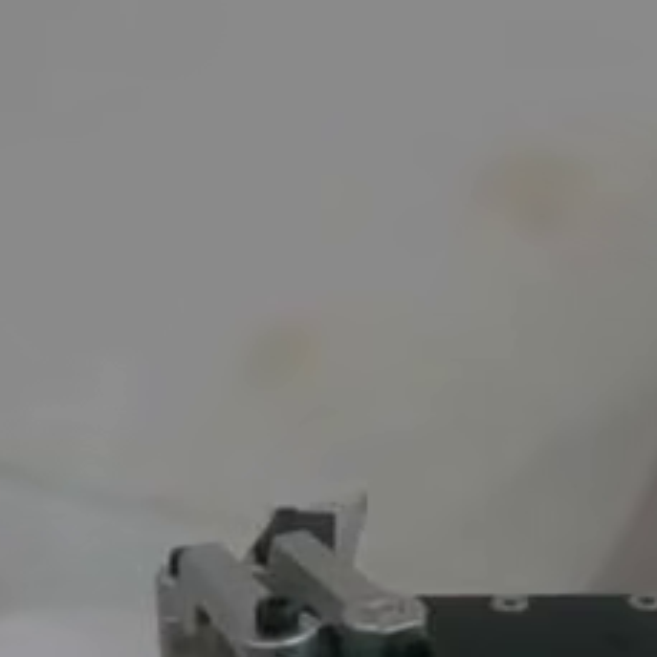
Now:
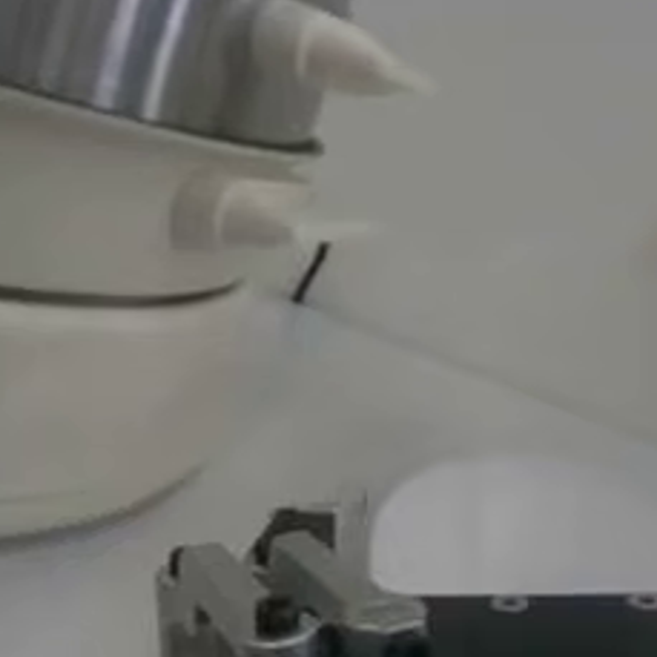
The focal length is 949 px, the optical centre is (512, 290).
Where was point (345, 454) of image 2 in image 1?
out of view
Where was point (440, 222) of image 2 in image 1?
[26, 345]
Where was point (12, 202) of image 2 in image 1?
out of view
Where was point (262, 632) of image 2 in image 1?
on the gripper
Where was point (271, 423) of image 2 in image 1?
out of view
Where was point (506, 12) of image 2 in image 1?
[84, 132]
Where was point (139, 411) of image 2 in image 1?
out of view
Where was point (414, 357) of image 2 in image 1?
out of view
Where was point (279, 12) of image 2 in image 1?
out of view
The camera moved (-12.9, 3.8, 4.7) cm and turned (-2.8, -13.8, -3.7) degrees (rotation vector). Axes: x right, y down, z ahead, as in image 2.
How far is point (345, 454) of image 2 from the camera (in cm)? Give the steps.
Match in image 1: out of view, so can't triangulate
Depth by eye ≈ 48.1 cm
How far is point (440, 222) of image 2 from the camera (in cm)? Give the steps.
Match in image 1: (26, 345)
Lens distortion: small
Corrected for the turn = (26, 345) rotated by (2.8, 13.8, 3.7) degrees = (287, 274)
Parallax in x = 287 − 440 = -153 px
Pixels from centre = 287 − 512 = -225 px
Depth = (focal length × move right − pixels from centre × move ahead) / parallax = (949 × (-12.9) − (-225) × 4.7) / (-153) = (-12242.1 − (-1057.5)) / (-153) = -11184.6 / (-153) = 73.1 cm
